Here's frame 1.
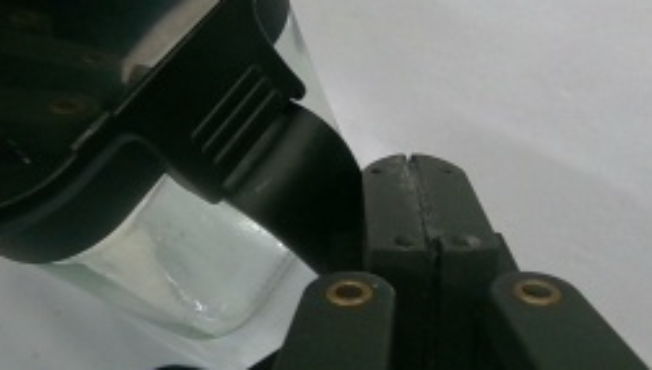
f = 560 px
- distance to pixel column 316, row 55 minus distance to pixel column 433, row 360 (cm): 10.7
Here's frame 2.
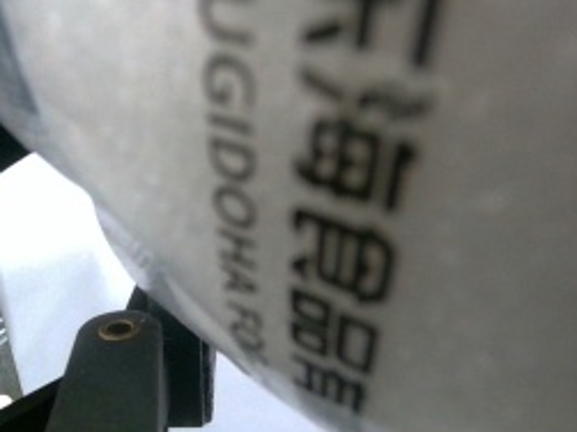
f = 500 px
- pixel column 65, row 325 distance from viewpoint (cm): 26.1
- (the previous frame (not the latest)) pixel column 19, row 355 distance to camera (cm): 17.3
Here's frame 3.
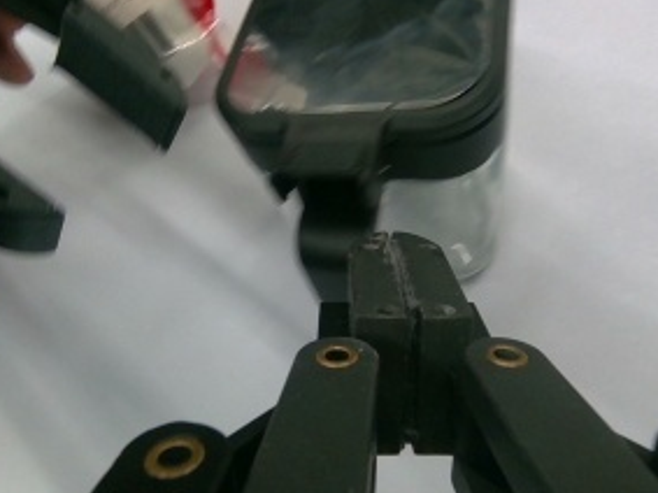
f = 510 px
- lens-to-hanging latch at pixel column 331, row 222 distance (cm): 10.4
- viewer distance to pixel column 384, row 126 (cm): 11.6
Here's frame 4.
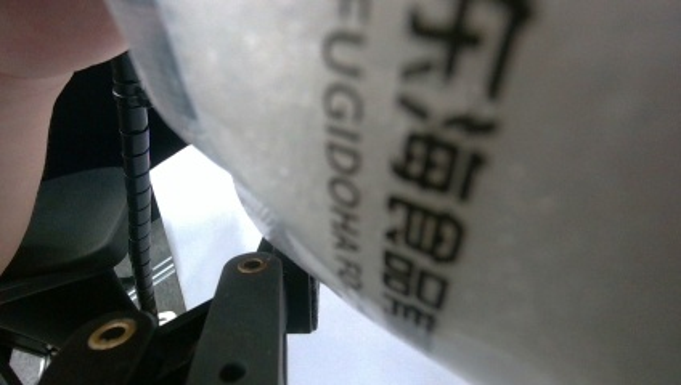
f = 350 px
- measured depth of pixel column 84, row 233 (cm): 19.9
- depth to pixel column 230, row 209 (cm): 30.6
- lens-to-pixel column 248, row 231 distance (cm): 28.2
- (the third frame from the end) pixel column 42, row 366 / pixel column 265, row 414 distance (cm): 12.8
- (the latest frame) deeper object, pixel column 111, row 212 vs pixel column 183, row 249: pixel column 183, row 249
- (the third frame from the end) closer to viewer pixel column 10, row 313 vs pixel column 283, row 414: pixel column 283, row 414
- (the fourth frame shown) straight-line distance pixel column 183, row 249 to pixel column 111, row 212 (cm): 9.6
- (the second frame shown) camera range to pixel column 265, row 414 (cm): 20.0
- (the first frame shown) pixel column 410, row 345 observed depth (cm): 7.8
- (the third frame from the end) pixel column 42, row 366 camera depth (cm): 24.8
